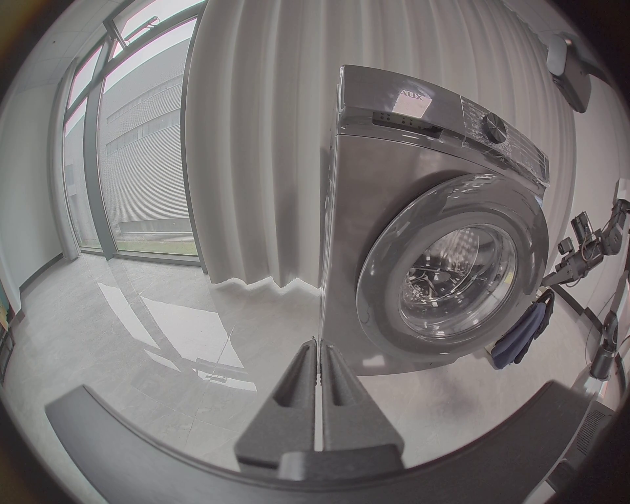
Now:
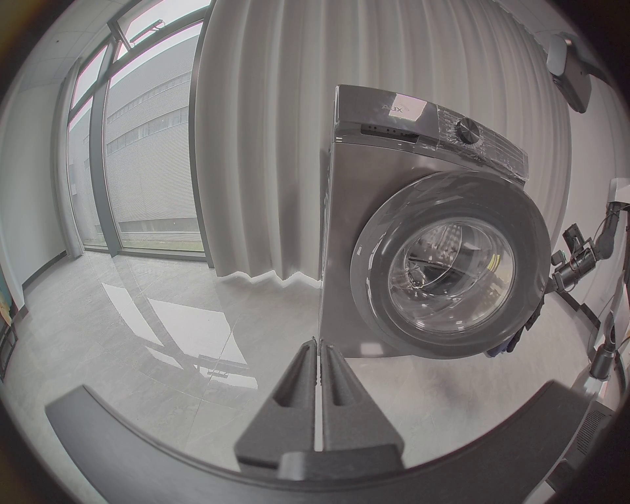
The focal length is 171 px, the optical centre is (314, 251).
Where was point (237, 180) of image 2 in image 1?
[230, 181]
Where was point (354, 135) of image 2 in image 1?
[363, 125]
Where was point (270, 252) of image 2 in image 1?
[267, 257]
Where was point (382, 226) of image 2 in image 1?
[397, 241]
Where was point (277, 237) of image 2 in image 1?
[274, 242]
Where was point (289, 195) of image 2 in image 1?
[286, 197]
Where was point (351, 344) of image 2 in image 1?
[353, 360]
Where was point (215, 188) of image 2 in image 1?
[207, 190]
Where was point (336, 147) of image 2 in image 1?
[341, 141]
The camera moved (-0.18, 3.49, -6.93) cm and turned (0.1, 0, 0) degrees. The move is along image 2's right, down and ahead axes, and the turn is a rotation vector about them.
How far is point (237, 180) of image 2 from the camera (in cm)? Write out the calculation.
In image 1: (230, 181)
Lens distortion: too large to triangulate
Depth by eye ≈ 79.7 cm
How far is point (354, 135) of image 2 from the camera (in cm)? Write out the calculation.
In image 1: (363, 125)
Lens distortion: too large to triangulate
Depth by eye ≈ 28.7 cm
